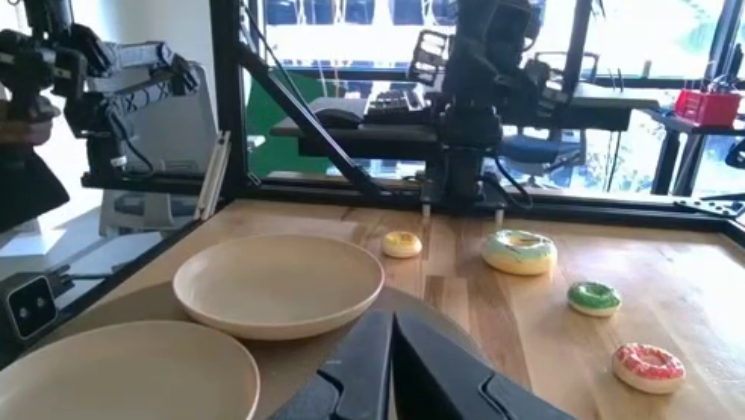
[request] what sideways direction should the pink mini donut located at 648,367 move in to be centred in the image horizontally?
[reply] Left.
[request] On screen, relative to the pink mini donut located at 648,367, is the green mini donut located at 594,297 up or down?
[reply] Up.
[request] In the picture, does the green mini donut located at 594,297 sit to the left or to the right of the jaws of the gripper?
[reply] Right.
